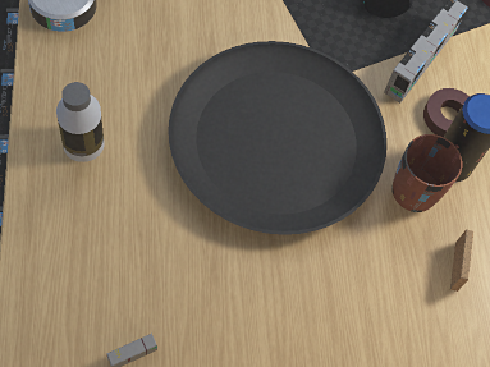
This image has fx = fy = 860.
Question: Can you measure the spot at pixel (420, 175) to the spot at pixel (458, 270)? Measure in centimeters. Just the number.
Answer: 13.4

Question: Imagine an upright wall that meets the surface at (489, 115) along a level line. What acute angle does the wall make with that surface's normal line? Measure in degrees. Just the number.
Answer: 0

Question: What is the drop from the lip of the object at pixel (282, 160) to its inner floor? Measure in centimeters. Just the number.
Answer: 2.0

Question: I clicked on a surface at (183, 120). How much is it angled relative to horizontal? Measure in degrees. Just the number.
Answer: 32

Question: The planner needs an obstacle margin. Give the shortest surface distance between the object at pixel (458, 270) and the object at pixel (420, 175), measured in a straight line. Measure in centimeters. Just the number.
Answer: 4.7

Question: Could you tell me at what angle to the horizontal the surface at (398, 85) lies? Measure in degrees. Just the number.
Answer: 90

